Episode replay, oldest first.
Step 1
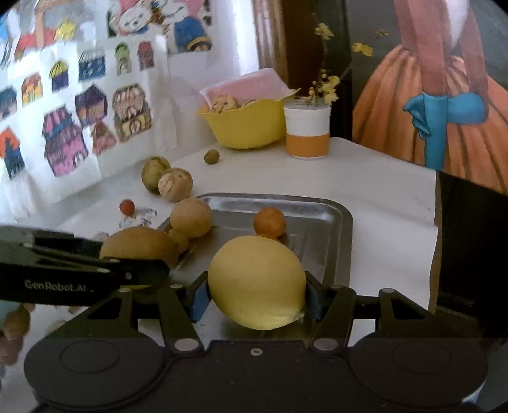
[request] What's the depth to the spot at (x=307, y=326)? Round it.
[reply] Its depth is about 6 in.
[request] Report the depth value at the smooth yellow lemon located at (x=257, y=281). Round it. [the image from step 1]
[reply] That's 4 in.
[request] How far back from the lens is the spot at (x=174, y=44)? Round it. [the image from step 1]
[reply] The depth is 15 in.
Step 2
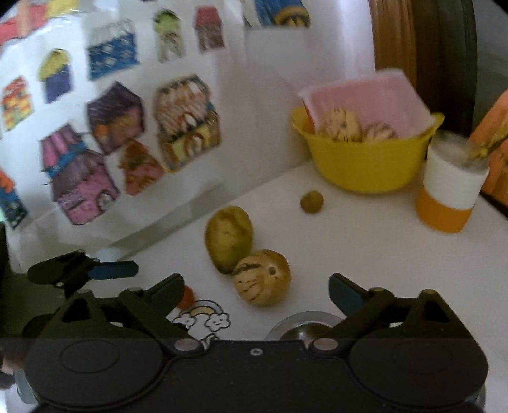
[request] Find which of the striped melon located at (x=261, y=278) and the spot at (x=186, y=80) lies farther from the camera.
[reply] The spot at (x=186, y=80).
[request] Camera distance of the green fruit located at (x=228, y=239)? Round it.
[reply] 9 in.
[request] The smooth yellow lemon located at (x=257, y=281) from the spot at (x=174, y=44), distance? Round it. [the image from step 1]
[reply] It's about 20 in.
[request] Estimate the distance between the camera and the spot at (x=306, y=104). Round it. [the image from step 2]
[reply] It's roughly 11 in from the lens.
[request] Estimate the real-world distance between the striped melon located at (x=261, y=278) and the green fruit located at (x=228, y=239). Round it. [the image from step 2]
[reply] Roughly 2 in in a straight line.
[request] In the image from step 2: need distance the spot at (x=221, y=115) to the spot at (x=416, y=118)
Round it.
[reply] Somewhere around 10 in.
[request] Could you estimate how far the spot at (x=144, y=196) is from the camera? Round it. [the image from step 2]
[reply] Estimated at 10 in.
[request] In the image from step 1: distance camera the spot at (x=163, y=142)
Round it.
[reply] Estimated at 17 in.
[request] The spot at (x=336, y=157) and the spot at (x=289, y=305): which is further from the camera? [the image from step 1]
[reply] The spot at (x=336, y=157), by depth.
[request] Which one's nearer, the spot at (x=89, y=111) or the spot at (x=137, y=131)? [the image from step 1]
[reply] Should be the spot at (x=89, y=111).
